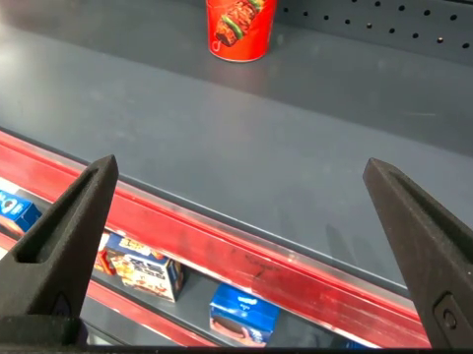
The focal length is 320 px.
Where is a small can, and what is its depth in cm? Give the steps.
Location: (239, 19)
Endpoints: (208, 30), (270, 30)
Span in pixels = 270 − 208 = 62 px
Physical span ≈ 6.3 cm
Depth = focal length × physical span / span in pixels = 320 × 6.3 / 62 = 32.5 cm
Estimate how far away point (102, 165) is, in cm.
11.0
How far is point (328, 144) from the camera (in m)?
0.268
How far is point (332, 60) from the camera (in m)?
0.348
